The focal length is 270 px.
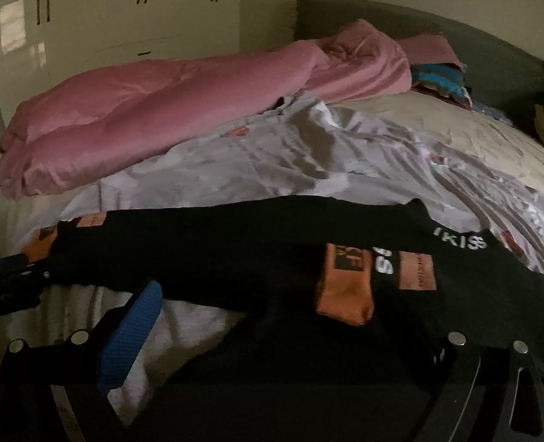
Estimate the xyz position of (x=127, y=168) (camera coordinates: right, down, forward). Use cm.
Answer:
(-24.1, -8.6, 38.9)

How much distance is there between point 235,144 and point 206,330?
0.369 m

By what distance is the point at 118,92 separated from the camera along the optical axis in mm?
483

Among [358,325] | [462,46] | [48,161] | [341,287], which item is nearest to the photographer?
[358,325]

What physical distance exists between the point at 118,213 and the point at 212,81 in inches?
15.43

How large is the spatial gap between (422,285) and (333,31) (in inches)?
82.67

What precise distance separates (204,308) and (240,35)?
2.907m

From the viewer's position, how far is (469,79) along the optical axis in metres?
1.247

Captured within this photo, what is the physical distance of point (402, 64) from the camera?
1.115 meters

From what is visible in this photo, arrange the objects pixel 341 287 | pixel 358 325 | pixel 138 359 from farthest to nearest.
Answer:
pixel 341 287, pixel 358 325, pixel 138 359

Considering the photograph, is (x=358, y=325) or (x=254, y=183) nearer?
(x=358, y=325)

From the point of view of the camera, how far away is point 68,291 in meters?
0.206

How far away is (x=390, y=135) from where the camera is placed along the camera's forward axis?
59.4cm

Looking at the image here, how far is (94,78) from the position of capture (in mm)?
444

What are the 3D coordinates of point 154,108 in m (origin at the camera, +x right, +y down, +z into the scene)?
(-0.227, -0.214, 0.440)

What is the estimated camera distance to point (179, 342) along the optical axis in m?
0.189

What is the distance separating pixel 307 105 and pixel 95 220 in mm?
552

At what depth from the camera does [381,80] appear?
0.943 m

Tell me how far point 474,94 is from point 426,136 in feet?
4.562

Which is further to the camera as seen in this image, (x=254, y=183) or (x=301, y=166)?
(x=301, y=166)

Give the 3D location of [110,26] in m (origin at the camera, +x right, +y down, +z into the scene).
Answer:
(-1.150, -1.367, 1.218)

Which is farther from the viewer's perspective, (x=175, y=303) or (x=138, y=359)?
(x=175, y=303)

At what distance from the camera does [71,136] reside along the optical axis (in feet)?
1.091
